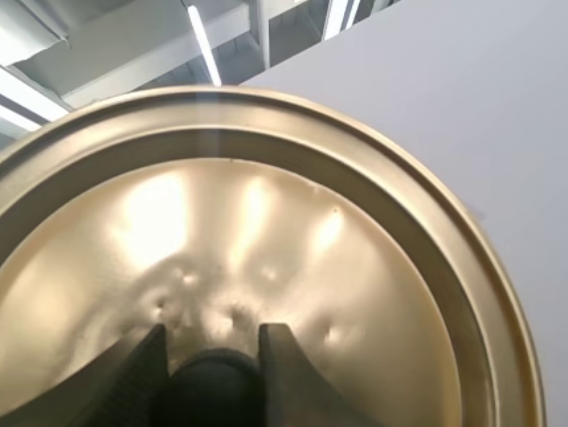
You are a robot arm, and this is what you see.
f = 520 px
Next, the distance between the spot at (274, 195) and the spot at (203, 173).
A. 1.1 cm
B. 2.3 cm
B
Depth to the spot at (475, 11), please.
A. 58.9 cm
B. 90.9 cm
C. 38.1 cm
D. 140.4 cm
C
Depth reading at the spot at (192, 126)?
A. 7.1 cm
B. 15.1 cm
B
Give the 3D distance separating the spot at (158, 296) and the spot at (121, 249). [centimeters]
1.7 cm
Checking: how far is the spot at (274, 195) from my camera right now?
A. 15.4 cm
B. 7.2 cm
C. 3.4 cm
A
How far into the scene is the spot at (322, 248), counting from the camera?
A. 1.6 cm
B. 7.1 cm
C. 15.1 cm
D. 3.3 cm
C
